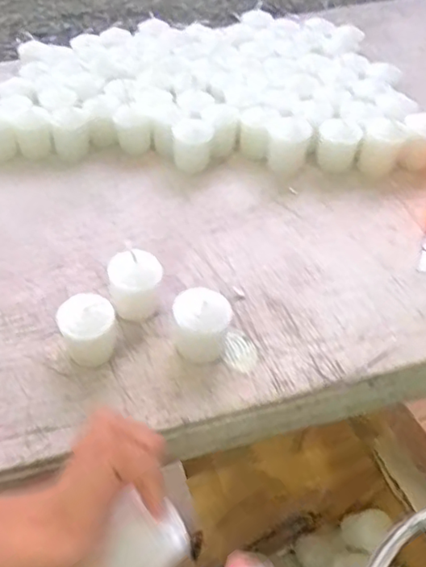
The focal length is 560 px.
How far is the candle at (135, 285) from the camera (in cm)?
40.9
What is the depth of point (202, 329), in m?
0.367
